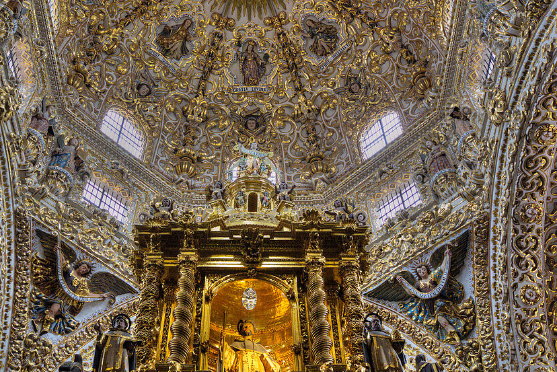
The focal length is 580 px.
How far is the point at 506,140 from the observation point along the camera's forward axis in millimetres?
15282

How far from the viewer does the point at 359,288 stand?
1469 cm

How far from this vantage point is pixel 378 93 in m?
23.7

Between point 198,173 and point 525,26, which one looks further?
point 198,173

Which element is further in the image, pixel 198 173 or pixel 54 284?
pixel 198 173

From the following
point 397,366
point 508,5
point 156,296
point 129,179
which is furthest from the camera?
point 129,179

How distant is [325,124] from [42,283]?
44.7ft

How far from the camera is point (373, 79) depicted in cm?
2388

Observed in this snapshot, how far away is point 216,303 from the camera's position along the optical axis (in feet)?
40.5

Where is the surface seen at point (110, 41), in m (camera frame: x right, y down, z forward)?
(-6.63, -5.72, 22.67)

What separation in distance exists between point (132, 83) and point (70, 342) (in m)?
11.8

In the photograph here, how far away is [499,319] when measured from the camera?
1478 cm

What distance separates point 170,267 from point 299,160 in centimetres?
1272

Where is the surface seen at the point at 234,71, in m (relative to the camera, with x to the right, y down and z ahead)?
(-1.96, -5.08, 25.75)

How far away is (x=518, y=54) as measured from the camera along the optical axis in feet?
48.3

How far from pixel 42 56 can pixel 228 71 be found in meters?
8.92

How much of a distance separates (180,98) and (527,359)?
16.5 m

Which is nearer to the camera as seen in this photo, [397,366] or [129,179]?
[397,366]

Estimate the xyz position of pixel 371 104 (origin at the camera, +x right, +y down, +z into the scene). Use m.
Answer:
(3.77, -3.31, 23.82)

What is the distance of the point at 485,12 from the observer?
53.7 feet

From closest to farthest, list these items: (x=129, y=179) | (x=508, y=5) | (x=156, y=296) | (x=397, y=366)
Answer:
1. (x=397, y=366)
2. (x=156, y=296)
3. (x=508, y=5)
4. (x=129, y=179)

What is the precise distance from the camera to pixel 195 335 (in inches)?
438

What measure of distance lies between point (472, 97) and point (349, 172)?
19.4 feet
